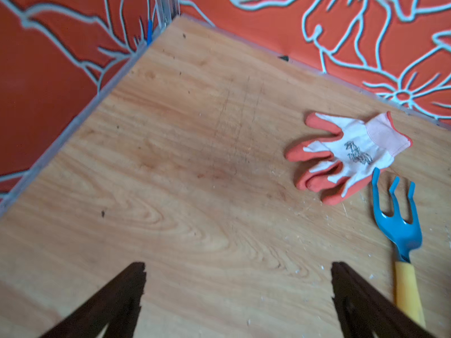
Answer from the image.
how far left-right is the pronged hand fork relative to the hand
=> right: 22.4 cm
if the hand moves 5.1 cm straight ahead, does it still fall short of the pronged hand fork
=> yes
